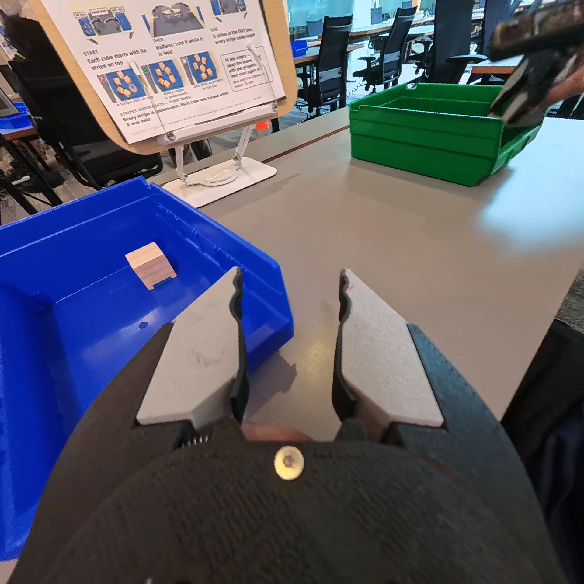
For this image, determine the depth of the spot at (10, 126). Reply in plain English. The camera is 1.514 meters from the spot at (10, 126).
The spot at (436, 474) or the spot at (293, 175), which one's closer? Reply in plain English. It's the spot at (436, 474).
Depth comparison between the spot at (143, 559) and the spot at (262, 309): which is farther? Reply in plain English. The spot at (262, 309) is farther.
